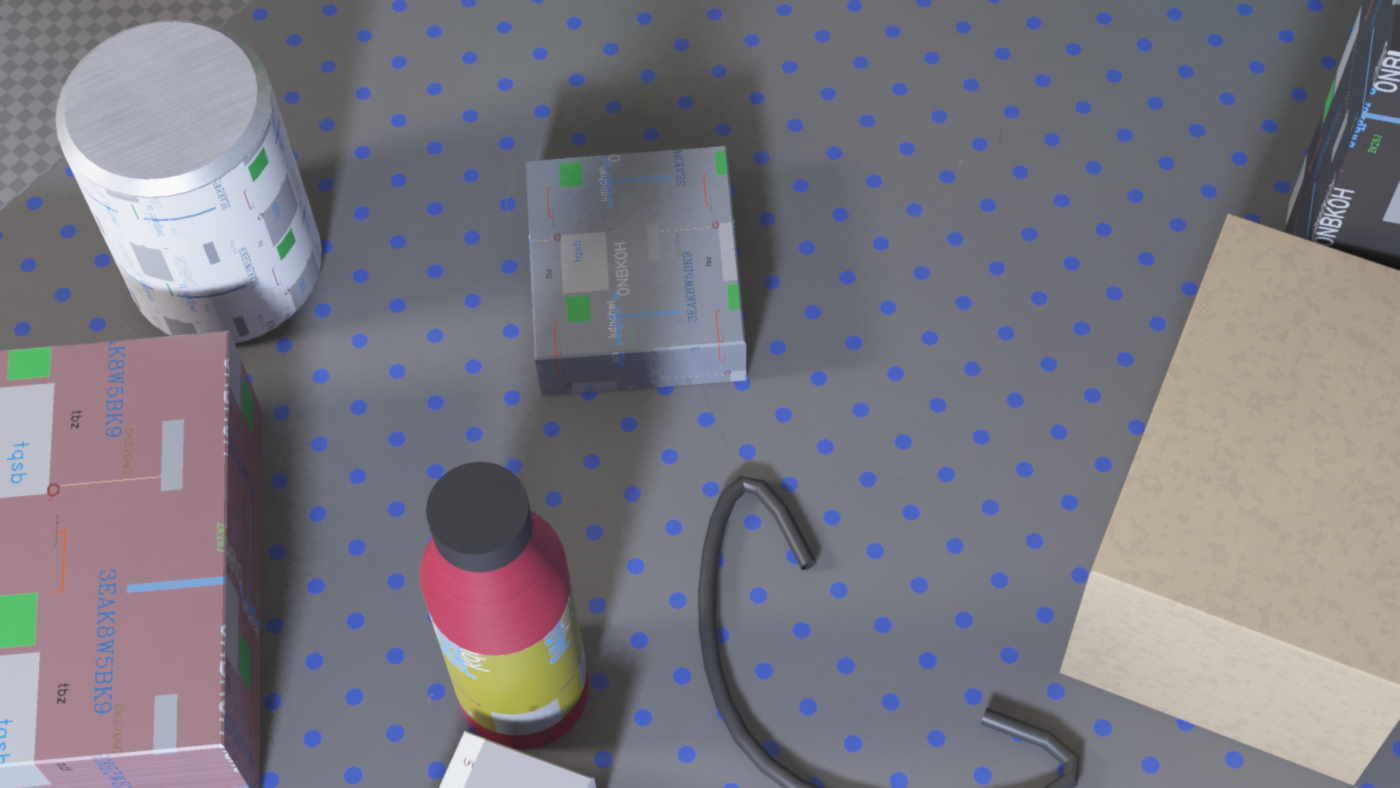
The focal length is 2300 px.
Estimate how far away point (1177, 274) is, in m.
0.870
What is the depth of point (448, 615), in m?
0.697
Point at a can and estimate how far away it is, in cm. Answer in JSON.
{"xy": [191, 178], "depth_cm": 77.1}
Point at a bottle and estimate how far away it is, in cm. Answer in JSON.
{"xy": [503, 608], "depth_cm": 68.9}
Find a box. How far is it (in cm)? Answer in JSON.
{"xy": [634, 271], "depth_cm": 84.2}
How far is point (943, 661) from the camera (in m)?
0.798
